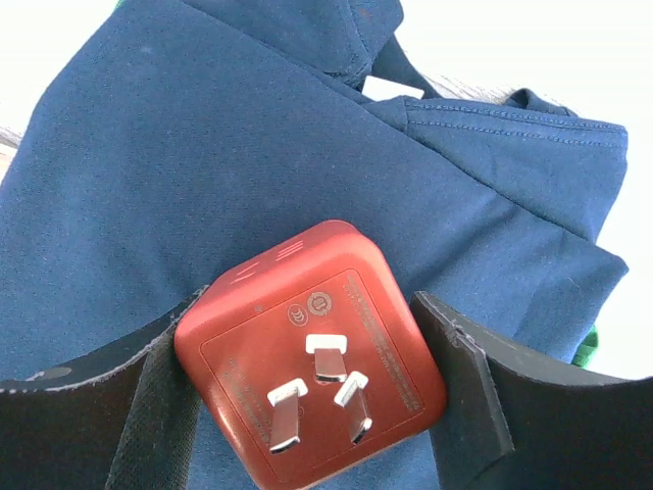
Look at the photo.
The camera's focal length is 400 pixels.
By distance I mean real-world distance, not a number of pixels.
The Euclidean distance from the spot at column 427, row 474 to the spot at column 85, row 363 measures 15.3 cm.
Measured from the camera, the spot at column 85, row 363 is 8.0 cm away.
From the look of it, the spot at column 35, row 247 is 15.6 cm from the camera.
The distance between the lens and the spot at column 512, row 239 is 17.4 cm.
